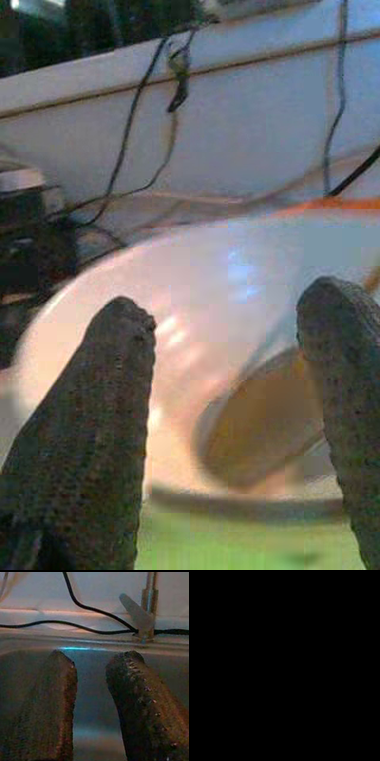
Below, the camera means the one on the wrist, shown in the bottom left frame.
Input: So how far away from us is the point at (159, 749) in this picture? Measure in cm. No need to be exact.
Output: I'd estimate 6 cm.
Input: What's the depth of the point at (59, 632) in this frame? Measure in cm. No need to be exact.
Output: It's about 48 cm away.
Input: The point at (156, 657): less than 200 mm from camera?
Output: nope
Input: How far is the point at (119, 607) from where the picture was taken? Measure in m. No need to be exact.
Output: About 0.48 m.
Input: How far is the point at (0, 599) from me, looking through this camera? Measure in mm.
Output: 497 mm or so.
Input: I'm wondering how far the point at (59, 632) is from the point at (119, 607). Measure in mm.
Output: Close to 123 mm.
